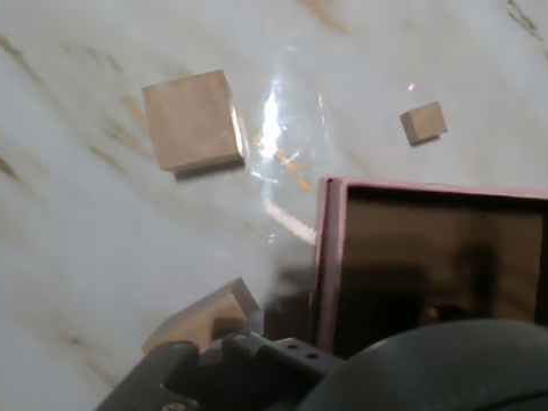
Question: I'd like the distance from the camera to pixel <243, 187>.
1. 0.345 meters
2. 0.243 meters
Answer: 1

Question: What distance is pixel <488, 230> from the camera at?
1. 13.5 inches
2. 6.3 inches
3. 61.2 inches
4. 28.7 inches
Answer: 1

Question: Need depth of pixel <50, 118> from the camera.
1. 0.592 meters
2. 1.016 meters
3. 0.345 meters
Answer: 3

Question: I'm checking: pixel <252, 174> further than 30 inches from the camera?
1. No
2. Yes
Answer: 1

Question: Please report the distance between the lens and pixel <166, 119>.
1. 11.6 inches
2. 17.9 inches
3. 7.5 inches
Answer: 1

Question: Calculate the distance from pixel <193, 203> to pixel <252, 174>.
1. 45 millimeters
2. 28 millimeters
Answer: 1

